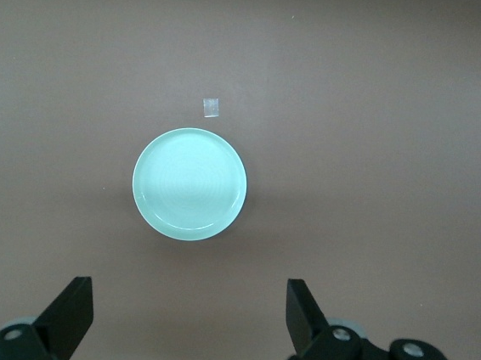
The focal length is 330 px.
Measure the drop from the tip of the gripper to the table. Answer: 38.8 cm
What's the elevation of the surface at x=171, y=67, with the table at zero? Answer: 0.0 cm
